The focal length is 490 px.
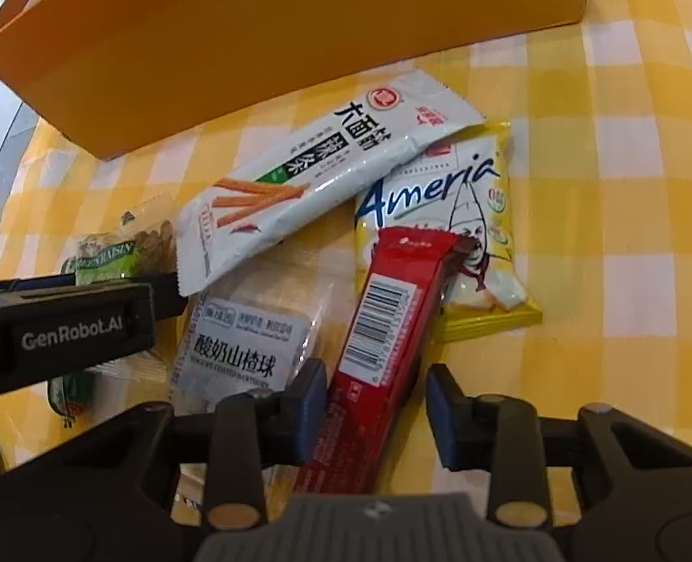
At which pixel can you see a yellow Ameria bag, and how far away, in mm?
(452, 224), 167 mm

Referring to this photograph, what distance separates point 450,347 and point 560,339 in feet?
0.129

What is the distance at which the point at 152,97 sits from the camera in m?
0.229

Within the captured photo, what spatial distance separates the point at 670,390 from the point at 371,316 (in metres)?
0.106

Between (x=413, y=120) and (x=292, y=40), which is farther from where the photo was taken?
(x=292, y=40)

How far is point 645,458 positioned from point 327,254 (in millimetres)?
148

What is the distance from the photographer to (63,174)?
0.932ft

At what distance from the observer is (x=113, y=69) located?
0.205 meters

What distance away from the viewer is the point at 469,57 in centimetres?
21.1

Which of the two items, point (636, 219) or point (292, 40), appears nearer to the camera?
point (636, 219)

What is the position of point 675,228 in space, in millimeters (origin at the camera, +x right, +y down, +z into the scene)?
(123, -19, 153)

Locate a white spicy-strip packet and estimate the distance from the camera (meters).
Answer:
(314, 178), 0.186 meters

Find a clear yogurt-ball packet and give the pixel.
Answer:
(249, 335)

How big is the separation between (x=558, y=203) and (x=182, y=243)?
0.157 metres

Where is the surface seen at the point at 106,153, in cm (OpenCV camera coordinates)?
(-14.6, -7.5, 26.5)

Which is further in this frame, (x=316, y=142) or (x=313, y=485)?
(x=316, y=142)

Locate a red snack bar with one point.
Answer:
(386, 335)

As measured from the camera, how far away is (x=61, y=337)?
111 millimetres

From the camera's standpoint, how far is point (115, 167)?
268 millimetres

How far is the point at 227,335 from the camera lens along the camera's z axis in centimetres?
17.8

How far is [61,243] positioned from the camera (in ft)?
0.862
